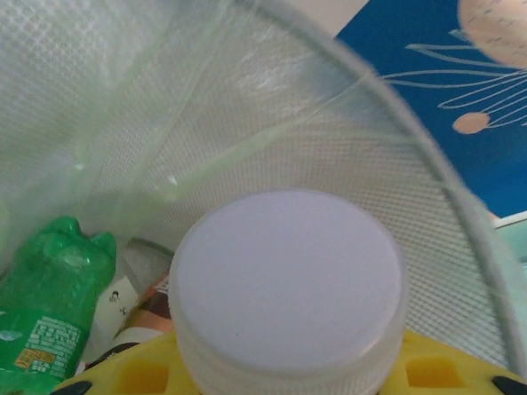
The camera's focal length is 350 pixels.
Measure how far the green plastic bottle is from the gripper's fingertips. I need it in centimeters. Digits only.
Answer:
18
